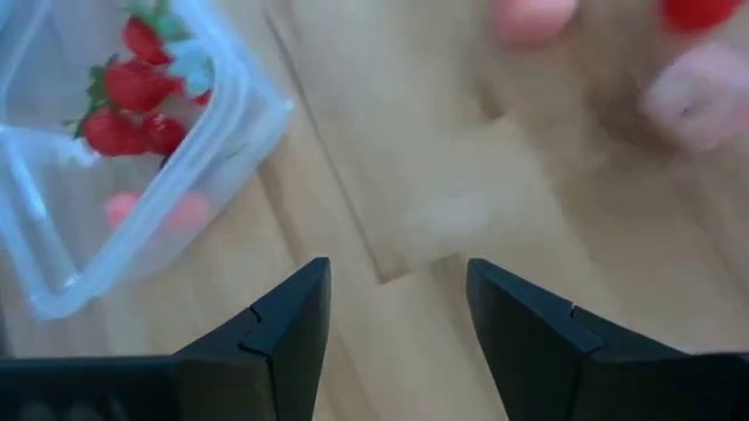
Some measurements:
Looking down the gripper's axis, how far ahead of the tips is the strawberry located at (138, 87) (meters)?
Approximately 0.14 meters
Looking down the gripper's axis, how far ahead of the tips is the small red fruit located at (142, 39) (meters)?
Approximately 0.14 meters
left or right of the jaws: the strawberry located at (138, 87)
Left
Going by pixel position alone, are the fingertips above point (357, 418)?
Yes
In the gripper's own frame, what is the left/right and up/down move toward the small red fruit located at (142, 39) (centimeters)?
Left by 14 centimeters, then up by 7 centimeters
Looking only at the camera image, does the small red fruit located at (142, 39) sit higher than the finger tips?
Yes
